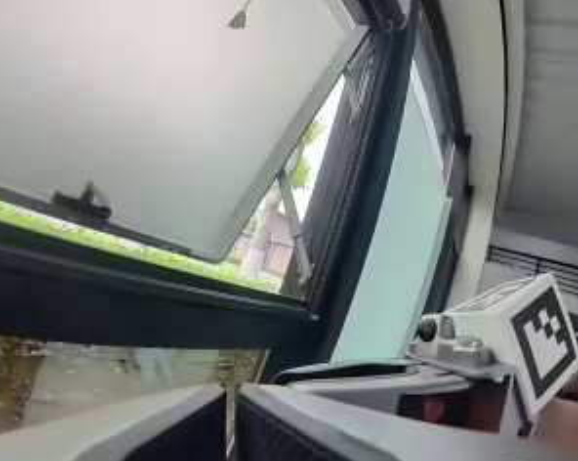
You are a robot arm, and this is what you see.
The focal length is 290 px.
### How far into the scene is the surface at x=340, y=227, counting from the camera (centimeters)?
63.4 cm

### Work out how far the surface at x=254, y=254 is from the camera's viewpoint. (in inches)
30.4 in

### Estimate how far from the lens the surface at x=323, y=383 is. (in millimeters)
155 mm

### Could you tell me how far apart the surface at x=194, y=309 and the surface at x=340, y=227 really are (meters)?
0.379 m

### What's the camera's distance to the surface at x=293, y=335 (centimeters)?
57.6 cm

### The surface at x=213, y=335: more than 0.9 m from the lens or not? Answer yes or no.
No

